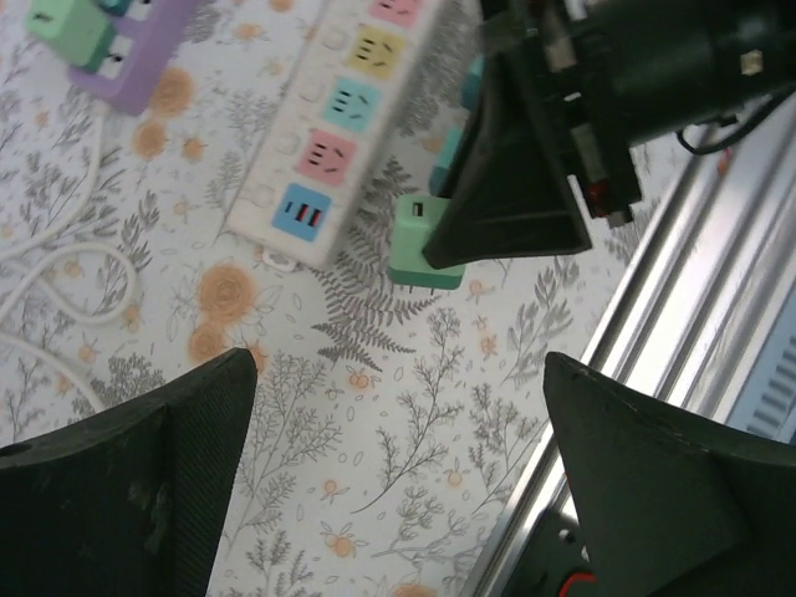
To separate the white power strip from the gripper, is it good advice to move the white power strip toward the camera image's left?
Answer: yes
From the camera's viewpoint, should the white power strip be moved left or right to close the sideways gap to the teal plug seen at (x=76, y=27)?
Answer: left
Because of the teal plug, which side of the frame is the safe lane, left or right?
Answer: right
